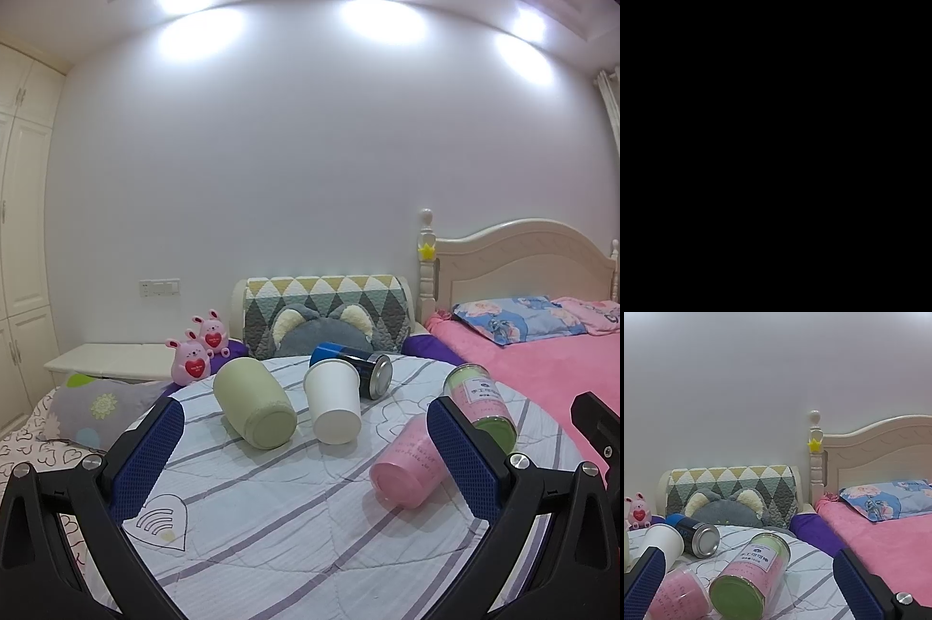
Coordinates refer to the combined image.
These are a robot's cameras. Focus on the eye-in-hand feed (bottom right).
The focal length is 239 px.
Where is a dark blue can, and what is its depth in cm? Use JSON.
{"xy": [696, 534], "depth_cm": 40.3}
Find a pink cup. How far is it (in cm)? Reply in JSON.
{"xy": [679, 601], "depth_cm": 22.1}
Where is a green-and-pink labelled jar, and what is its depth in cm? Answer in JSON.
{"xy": [752, 576], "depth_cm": 23.8}
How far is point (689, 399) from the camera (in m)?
1.304
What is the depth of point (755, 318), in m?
1.183
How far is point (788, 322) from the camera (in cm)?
117.8
